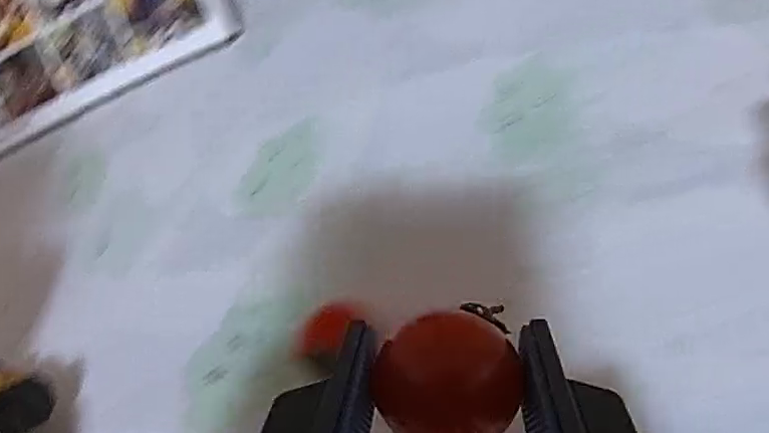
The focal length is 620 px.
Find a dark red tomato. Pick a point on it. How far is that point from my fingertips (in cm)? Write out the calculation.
Where the fingertips would meet: pixel (447, 356), depth ~ 12.9 cm
Dark red tomato: pixel (447, 382), depth ~ 10.5 cm
Forward = object depth - fingertip depth = 10.5 - 12.9 = -2.4 cm
Right of the fingertips ~ 0.0 cm
Down from the fingertips ~ -0.2 cm
Straight-line distance = sqrt(forward**2 + right**2 + down**2) = sqrt((-2.4)**2 + 0.0**2 + (-0.2)**2) = 2.4 cm
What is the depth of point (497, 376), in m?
0.106
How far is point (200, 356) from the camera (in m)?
0.220
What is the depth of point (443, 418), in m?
0.104
